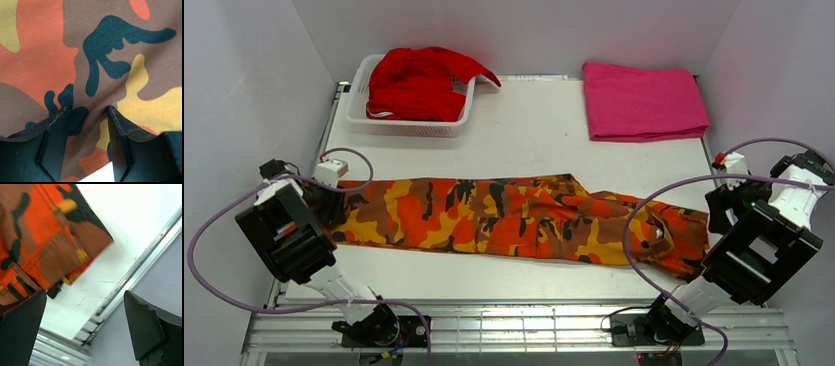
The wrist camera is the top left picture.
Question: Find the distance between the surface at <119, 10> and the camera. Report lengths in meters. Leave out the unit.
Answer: 0.120

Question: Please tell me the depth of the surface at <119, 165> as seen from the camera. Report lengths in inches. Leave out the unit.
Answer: 3.3

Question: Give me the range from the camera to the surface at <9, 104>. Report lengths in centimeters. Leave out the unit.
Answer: 14.5

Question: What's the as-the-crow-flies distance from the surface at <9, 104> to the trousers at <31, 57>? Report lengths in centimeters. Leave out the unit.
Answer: 5.2

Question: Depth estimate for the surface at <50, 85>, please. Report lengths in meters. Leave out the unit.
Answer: 0.141

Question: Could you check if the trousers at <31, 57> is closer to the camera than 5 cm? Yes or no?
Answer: no

